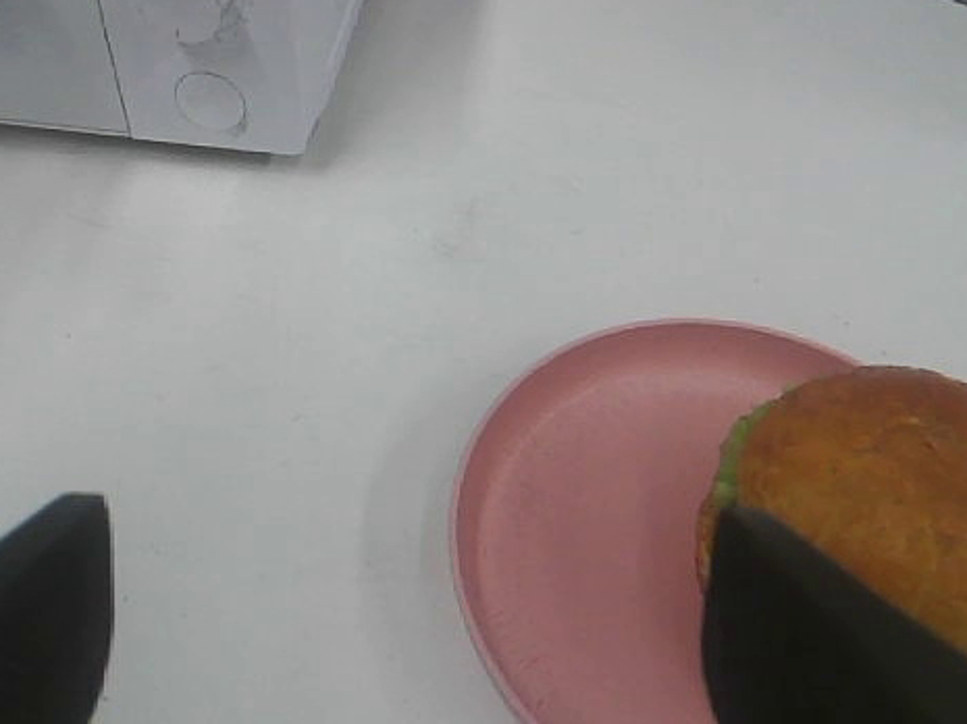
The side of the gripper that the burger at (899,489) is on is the right.
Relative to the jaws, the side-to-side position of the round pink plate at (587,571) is 0.06 m right.
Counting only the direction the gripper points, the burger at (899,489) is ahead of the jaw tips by 0.16 m.
